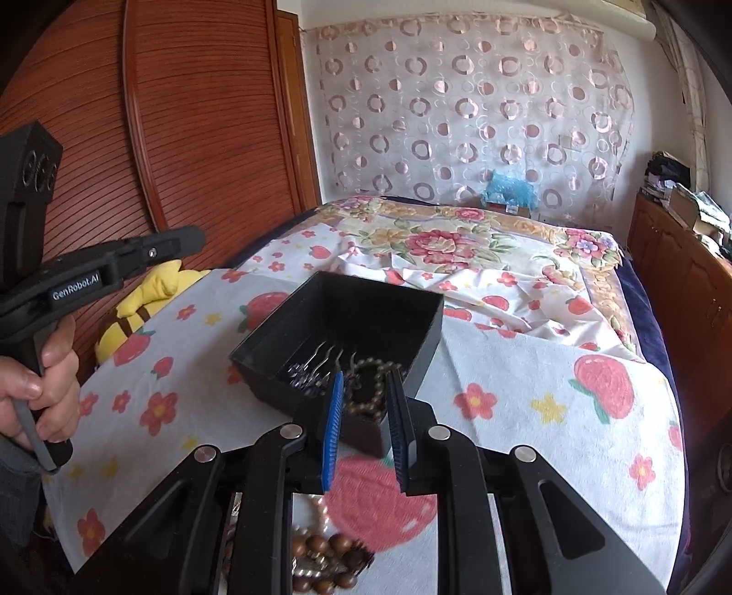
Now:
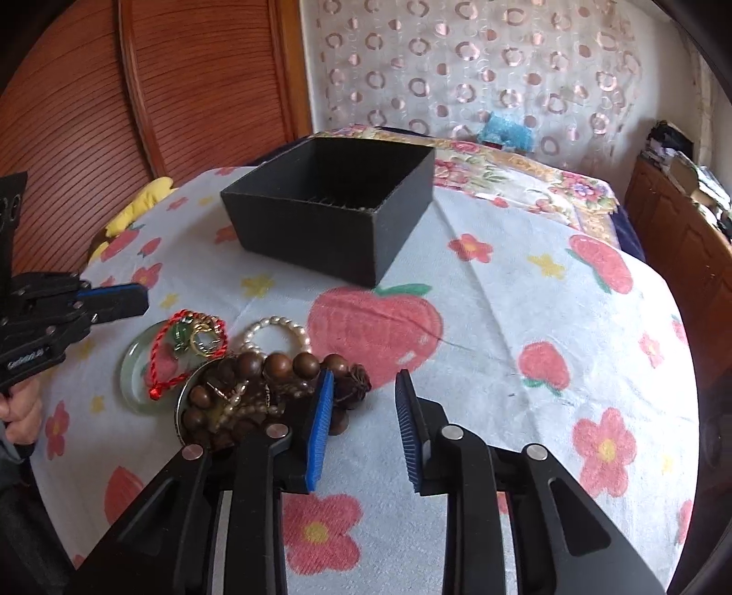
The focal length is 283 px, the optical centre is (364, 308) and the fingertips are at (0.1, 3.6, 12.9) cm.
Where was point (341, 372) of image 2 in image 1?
[349, 547]
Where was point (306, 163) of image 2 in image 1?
[312, 300]
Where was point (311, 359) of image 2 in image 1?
[321, 540]
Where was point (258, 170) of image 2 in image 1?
[263, 323]
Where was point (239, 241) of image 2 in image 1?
[251, 389]
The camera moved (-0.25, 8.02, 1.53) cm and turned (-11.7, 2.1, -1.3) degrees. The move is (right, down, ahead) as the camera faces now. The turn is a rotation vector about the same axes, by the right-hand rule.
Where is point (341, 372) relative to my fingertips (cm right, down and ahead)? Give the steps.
Same point in image 1: (349, 547)
Lens distortion: too large to triangulate
Depth by eye ~ 13.0 cm
Right of the camera = (x - centre x) * depth / focal length = (341 - 364) * 13.0 / 283 = -1.1 cm
Down from the camera = (y - centre y) * depth / focal length = (372 - 308) * 13.0 / 283 = 2.9 cm
From the fingertips = (right, down, depth) - fingertips = (-1.1, 2.9, 13.0) - (0.1, 3.6, 12.9) = (-1.2, -0.7, 0.1) cm
Between the fingers? yes
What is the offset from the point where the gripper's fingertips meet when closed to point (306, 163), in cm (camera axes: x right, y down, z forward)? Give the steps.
Same point in image 1: (312, 300)
Lens distortion: too large to triangulate
Depth by eye ~ 24.9 cm
Right of the camera ~ -5.8 cm
Down from the camera ~ -14.4 cm
From the fingertips = (right, down, depth) - fingertips = (-5.8, -14.4, 24.9) - (0.1, 3.6, 12.9) = (-5.9, -18.0, 12.0) cm
Between the fingers? no
